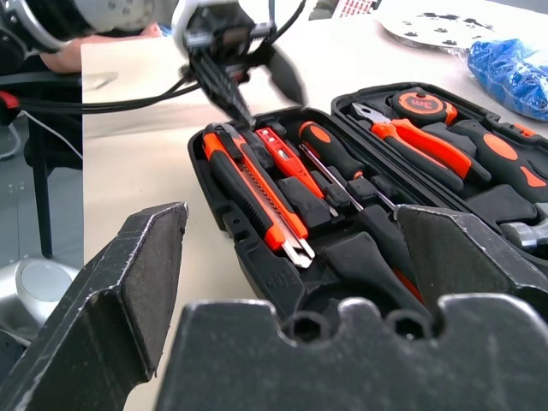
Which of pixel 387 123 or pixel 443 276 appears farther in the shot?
pixel 387 123

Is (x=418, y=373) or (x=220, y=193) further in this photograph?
(x=220, y=193)

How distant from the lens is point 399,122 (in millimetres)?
318

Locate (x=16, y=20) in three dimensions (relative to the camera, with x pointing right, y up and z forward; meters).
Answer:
(-0.211, 0.150, 0.278)

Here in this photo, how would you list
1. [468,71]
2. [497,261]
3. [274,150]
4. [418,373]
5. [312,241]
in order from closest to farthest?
[418,373], [497,261], [312,241], [274,150], [468,71]

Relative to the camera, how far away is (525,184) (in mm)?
256

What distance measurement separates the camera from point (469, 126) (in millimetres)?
318

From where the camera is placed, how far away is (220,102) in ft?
0.833

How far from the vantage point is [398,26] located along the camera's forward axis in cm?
62.8

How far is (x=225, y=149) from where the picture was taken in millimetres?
275

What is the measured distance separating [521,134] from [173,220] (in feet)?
1.120

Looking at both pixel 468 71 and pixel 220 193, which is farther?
pixel 468 71

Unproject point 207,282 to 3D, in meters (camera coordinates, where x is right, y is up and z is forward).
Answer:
(-0.042, -0.053, 0.223)

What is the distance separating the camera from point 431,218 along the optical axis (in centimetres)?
8.4

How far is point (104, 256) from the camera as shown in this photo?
0.213 ft

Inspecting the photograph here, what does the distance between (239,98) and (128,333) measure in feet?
0.683

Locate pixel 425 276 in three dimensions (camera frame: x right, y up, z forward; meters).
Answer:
(0.040, -0.019, 0.087)

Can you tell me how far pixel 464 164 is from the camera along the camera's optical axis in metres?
0.274

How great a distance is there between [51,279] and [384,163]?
0.352m

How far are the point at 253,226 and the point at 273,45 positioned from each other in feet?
0.494

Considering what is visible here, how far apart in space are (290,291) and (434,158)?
18.5 cm

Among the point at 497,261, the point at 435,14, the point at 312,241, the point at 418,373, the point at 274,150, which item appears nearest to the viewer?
the point at 418,373

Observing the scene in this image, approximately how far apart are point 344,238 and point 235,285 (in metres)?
0.079
